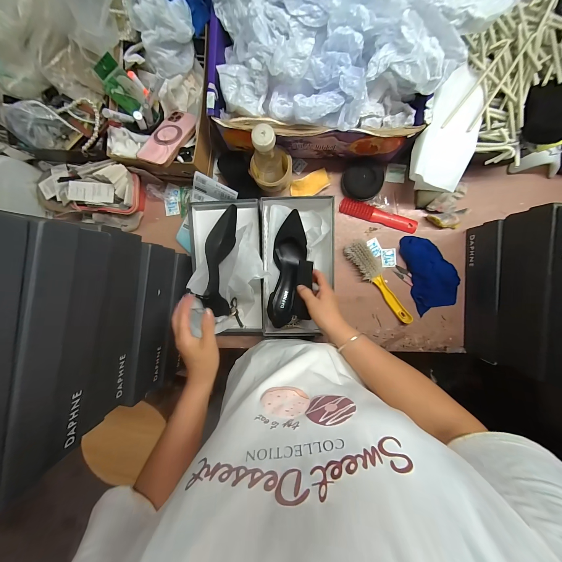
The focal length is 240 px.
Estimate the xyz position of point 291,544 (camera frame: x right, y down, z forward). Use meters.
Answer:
(0.007, 0.182, 0.164)

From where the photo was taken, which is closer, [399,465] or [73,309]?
[399,465]

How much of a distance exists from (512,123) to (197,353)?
0.708 metres

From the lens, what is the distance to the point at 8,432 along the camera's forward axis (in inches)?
9.21

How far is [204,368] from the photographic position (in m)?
0.384

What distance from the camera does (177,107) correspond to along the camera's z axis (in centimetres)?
51.2

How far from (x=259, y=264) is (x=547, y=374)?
0.534 metres

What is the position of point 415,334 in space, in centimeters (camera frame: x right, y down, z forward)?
(33.0, 13.1, 58.3)

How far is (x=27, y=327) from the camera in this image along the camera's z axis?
9.11 inches

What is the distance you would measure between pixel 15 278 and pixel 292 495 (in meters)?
0.310

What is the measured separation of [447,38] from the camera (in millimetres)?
363

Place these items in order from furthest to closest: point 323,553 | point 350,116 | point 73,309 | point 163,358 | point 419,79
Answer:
point 163,358, point 350,116, point 419,79, point 73,309, point 323,553

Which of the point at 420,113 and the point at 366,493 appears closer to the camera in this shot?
the point at 366,493

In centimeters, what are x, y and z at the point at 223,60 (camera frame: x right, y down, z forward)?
(-11.2, -42.9, 46.1)

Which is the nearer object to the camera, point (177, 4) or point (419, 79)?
point (419, 79)

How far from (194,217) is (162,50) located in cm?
31.3

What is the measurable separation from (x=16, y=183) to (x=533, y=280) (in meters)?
1.063

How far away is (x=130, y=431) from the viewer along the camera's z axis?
769 millimetres

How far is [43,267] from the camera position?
0.235 metres

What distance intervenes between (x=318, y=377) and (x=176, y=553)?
220 millimetres

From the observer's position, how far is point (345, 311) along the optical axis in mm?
592

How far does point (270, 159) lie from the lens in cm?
46.2

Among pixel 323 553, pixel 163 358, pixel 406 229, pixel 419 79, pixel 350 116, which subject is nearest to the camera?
pixel 323 553
